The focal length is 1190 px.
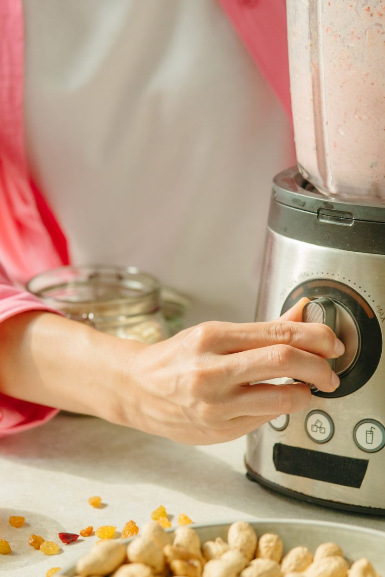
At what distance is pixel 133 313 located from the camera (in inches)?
42.4

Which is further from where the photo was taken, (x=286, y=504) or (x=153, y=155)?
(x=153, y=155)

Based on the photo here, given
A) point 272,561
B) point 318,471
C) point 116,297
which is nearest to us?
point 272,561

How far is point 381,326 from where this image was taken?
838 millimetres

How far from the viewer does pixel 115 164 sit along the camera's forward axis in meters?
1.27

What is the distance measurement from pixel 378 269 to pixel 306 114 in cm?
16

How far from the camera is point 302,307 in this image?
86cm

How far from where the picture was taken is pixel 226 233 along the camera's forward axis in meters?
1.32

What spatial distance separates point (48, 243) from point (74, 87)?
19 centimetres

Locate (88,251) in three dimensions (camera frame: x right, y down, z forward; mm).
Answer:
(-115, -41, 1323)

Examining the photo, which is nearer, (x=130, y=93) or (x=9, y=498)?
(x=9, y=498)

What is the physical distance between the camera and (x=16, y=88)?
1205 millimetres

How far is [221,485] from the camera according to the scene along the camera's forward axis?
94 cm

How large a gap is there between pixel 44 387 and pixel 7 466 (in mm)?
75

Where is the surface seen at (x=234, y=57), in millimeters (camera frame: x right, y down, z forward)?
(44, -242, 1239)

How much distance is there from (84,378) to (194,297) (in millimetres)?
401

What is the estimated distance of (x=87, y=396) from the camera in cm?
96

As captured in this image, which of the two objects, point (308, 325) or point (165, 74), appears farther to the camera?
point (165, 74)

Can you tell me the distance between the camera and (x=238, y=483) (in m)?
0.95

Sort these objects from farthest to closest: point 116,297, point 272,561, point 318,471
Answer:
point 116,297
point 318,471
point 272,561

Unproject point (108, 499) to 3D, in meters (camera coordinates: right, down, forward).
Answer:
(-0.06, 0.16, 0.92)

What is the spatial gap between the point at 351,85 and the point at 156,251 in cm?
48

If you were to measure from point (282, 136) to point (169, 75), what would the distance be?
5.5 inches
